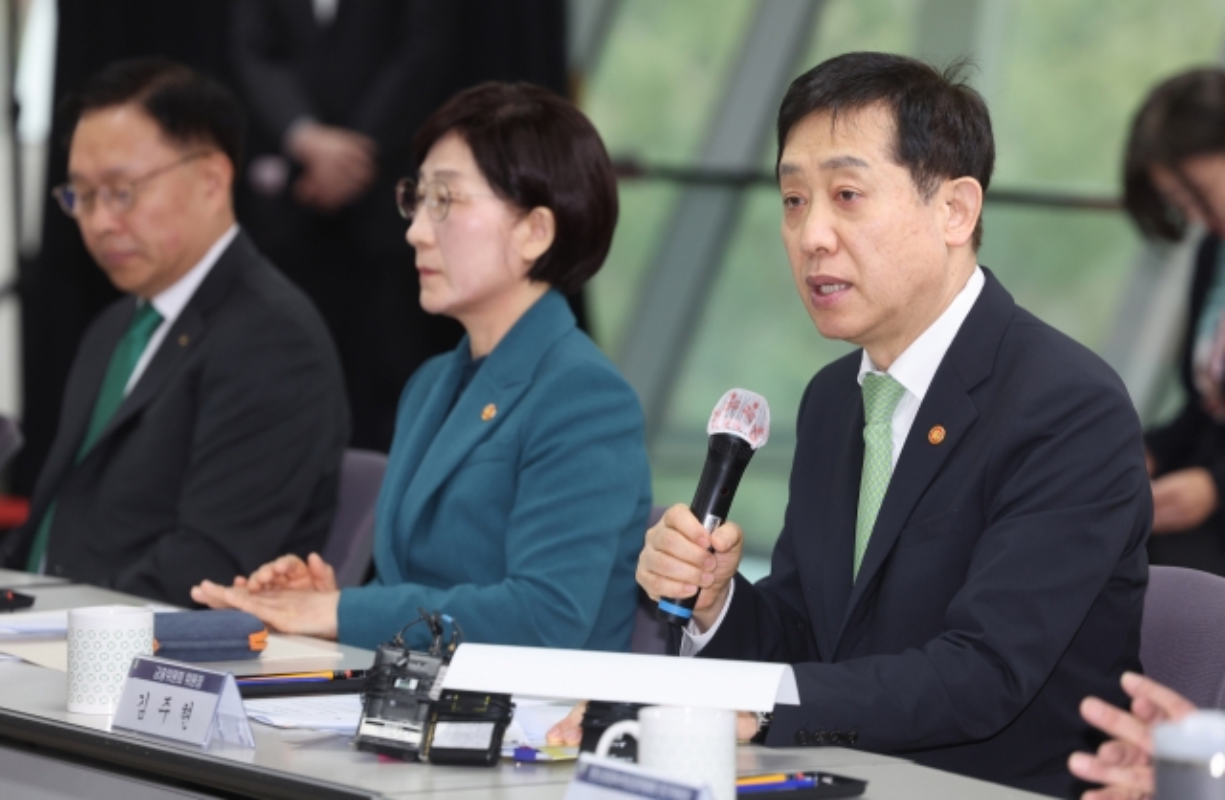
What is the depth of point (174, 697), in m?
5.367
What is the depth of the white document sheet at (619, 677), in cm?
525.3
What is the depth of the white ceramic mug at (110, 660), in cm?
548.4
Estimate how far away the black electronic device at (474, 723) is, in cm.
530.3
